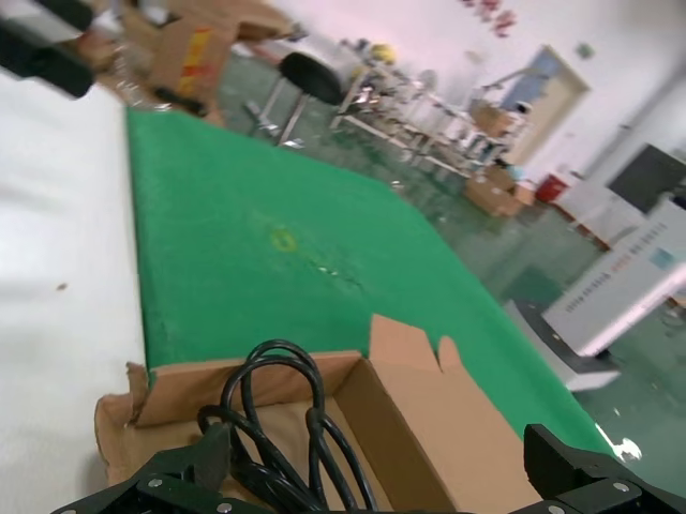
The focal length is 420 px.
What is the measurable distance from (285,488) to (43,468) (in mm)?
134

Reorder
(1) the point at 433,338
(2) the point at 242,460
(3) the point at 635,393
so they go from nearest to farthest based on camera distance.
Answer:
(2) the point at 242,460, (1) the point at 433,338, (3) the point at 635,393

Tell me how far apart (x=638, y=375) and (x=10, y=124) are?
394.3 centimetres

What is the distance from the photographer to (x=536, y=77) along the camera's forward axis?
18.284ft

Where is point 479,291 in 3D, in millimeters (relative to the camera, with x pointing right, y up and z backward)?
(241, -58, -752)

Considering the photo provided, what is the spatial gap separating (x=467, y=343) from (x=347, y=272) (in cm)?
19.8

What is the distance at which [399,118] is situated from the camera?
477.3 cm

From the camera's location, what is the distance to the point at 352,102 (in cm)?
456.8

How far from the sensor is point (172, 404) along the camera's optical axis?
26.2 cm

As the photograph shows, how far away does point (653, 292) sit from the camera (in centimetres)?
194.2

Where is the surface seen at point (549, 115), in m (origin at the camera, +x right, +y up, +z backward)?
(2.919, 2.070, -5.963)

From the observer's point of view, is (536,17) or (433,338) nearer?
(433,338)

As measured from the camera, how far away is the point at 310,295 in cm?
47.7

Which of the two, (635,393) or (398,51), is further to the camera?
(398,51)

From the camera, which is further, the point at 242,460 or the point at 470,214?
the point at 470,214

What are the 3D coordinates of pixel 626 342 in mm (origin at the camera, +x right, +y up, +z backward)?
(2498, -735, -3693)

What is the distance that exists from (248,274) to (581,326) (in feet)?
7.154

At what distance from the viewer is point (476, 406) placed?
0.473 m

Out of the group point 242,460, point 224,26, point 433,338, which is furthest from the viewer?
point 224,26

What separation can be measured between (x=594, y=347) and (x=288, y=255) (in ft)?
7.210

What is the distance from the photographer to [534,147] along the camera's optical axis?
6.245 meters

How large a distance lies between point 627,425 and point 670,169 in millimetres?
4594

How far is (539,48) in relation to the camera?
5299 millimetres
